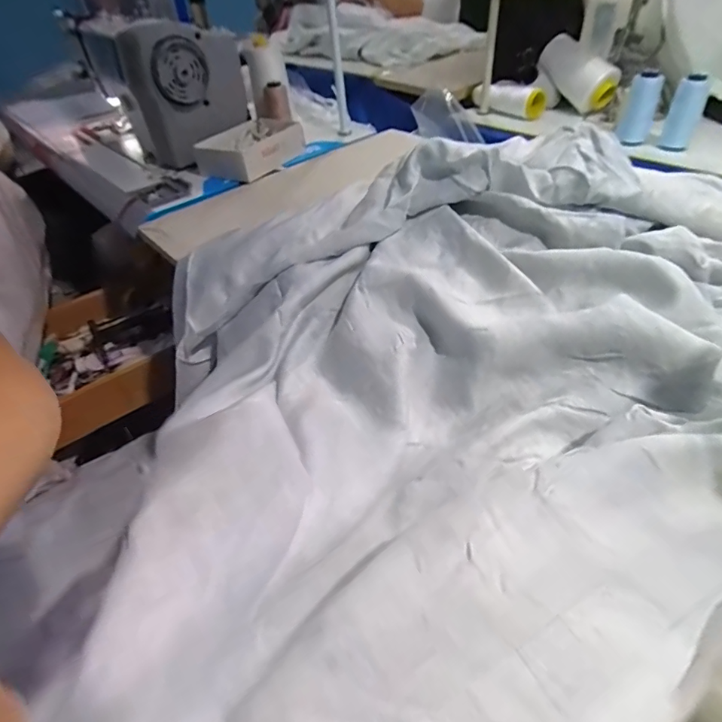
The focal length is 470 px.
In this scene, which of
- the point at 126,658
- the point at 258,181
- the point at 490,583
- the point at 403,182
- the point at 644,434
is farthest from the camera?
the point at 258,181

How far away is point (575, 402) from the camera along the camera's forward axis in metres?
0.375

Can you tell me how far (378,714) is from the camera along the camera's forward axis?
14.8cm

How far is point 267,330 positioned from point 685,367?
361mm

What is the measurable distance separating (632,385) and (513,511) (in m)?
0.203

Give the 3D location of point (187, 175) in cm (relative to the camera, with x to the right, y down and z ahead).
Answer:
(-31.4, -33.6, 85.1)

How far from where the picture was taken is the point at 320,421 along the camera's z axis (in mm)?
355

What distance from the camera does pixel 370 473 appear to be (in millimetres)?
316

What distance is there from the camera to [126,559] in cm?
17.1

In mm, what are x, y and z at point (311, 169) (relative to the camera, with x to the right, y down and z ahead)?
(-90, -346, 849)

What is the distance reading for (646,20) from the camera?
0.890m

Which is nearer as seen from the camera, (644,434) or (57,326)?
(644,434)

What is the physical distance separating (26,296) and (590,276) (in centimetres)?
97.4

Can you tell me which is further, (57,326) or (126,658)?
(57,326)

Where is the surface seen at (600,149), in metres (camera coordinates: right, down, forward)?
(0.276, -0.244, 0.540)

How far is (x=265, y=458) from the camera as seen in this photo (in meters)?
0.265

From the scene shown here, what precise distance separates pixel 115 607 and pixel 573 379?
36.3 centimetres

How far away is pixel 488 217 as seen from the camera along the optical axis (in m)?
0.545

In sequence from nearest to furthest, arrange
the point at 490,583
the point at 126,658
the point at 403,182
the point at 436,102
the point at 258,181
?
1. the point at 126,658
2. the point at 490,583
3. the point at 403,182
4. the point at 258,181
5. the point at 436,102

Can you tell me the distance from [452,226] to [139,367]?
2.061 ft

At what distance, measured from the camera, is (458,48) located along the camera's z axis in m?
1.272

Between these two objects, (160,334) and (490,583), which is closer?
(490,583)

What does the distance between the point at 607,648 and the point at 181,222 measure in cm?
75.2
